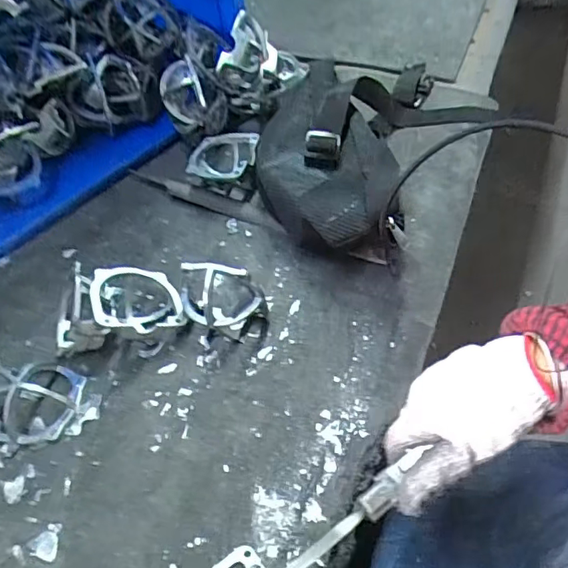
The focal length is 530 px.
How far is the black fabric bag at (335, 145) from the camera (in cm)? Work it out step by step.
Edges: (326, 61), (326, 251)
Actual span ≈ 22.2 cm
Span in pixels = 251 - 61 = 190 px
Distance from the camera = focal length · actual span / span in pixels = 530 · 22.2 / 190 = 61.9 cm
